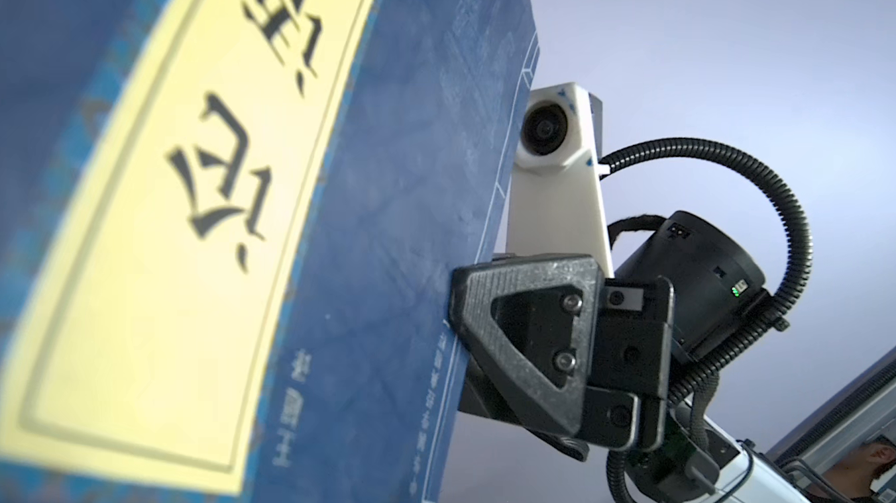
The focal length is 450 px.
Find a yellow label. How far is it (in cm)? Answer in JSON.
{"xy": [130, 379], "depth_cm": 5.0}
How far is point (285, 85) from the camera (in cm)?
6.8
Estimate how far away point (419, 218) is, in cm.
10.7
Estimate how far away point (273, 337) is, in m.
0.069
